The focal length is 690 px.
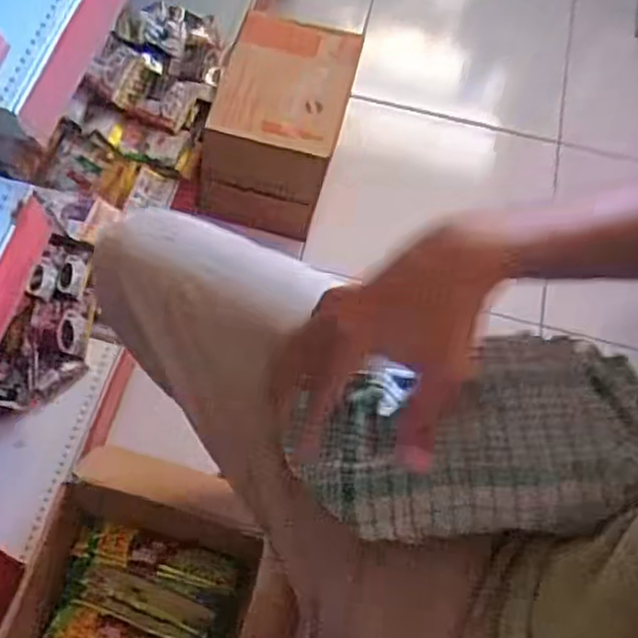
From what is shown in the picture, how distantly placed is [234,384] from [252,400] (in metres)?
0.018

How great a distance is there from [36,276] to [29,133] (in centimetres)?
23.7

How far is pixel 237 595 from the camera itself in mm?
846

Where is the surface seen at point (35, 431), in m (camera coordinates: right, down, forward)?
(-0.384, 0.153, 0.859)

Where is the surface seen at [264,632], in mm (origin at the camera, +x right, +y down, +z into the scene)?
(-67, 357, 748)

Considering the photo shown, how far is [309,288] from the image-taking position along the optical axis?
532 millimetres

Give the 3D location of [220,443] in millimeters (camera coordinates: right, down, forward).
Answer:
(-78, 96, 504)

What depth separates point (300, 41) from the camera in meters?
1.147

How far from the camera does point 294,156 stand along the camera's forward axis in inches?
41.47

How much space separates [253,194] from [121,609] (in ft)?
2.135

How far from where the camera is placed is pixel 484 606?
411 millimetres

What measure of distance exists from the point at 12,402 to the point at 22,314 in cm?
11.8

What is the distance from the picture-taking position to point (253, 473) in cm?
49.8

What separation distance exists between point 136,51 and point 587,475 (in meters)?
0.999

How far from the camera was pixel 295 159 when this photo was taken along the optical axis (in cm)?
106.1

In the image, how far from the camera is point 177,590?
83.9cm

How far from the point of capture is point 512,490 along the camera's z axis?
398 mm
